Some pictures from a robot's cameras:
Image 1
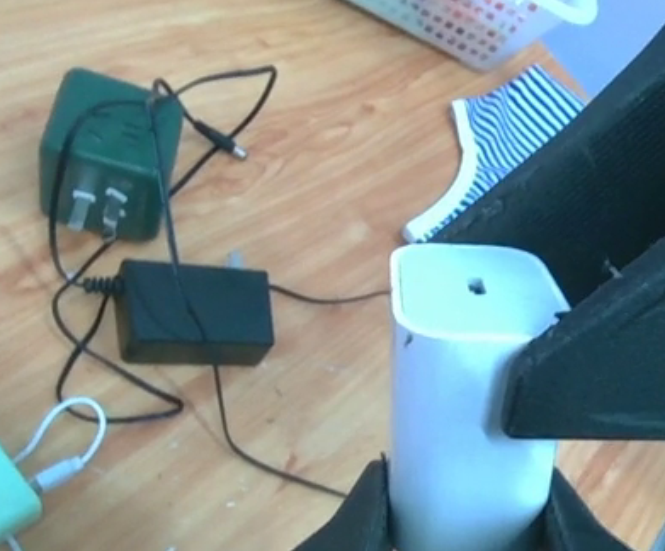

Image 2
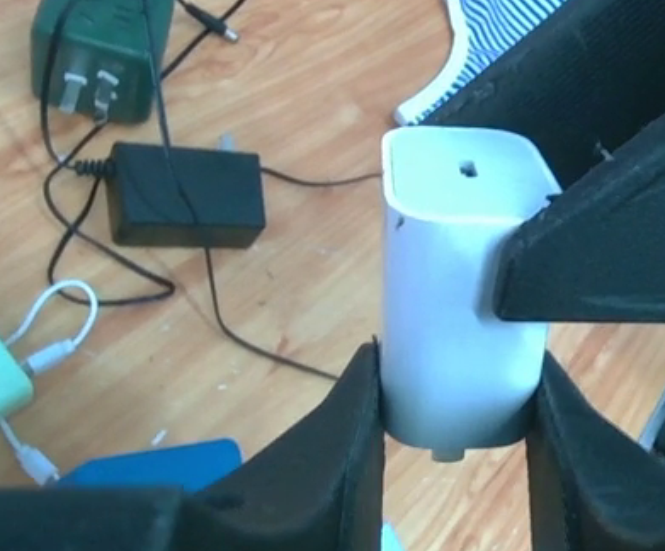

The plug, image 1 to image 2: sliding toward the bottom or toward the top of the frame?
toward the top
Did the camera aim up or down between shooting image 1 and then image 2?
down
